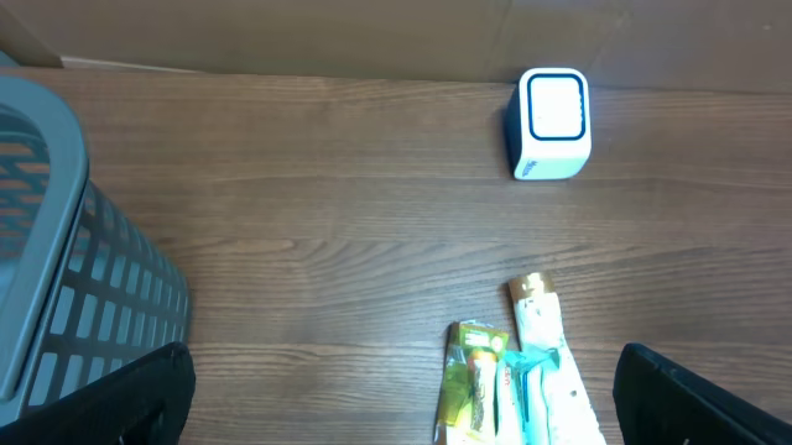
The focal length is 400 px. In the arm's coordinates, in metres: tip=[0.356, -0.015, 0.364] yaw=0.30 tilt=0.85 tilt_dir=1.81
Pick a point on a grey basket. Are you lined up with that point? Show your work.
Grey basket: at (94, 294)
Going straight down, the gripper lands at: (370, 385)
Offset right in the picture: about -0.185 m
Offset up in the picture: about 0.049 m
Picture right, in the arm's axes = (cos(yaw), sin(yaw)) = (cos(0.30), sin(0.30)) = (0.955, 0.296)
Picture up, in the arm's axes = (-sin(yaw), cos(yaw)) = (-0.296, 0.955)
Move = offset right * picture right + offset up * picture up = -0.185 * (0.955, 0.296) + 0.049 * (-0.296, 0.955) = (-0.191, -0.008) m
New position = tip + move = (0.356, -0.015) + (-0.191, -0.008) = (0.165, -0.023) m
Distance to move = sqrt((-0.191)^2 + (-0.008)^2) = 0.191 m
Lined up (within 0.02 m)? 0.191 >= 0.02, so no
